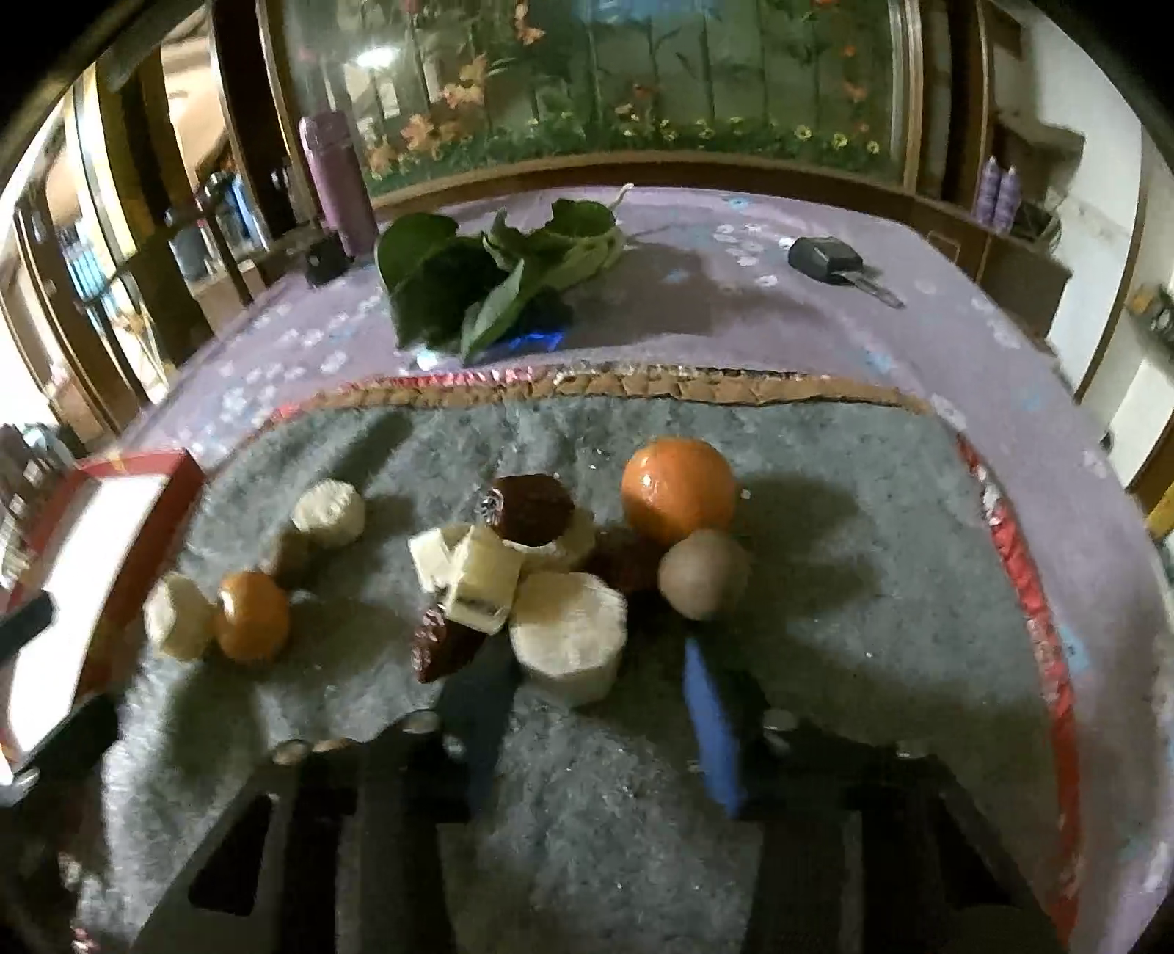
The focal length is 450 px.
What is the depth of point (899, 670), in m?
0.110
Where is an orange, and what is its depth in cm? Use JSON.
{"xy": [679, 488], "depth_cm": 12.3}
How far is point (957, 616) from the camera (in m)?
0.115
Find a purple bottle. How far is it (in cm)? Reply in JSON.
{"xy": [336, 173], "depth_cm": 37.3}
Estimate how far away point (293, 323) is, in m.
0.353
